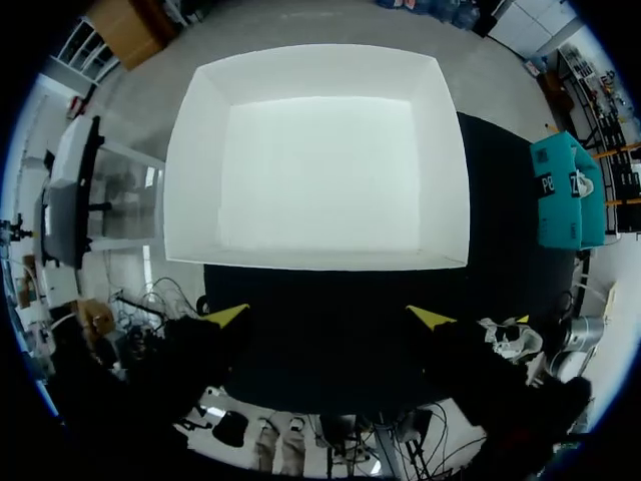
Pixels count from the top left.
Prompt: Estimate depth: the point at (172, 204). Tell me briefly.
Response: Close to 0.224 m.

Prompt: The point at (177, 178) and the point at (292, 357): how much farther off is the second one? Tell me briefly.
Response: Around 0.130 m deeper.

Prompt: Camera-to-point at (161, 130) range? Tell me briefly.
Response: Close to 1.159 m.

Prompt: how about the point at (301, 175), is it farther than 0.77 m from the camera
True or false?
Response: false

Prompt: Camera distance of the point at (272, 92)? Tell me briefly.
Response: Close to 0.330 m.

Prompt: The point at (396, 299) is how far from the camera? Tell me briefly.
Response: Close to 0.355 m.

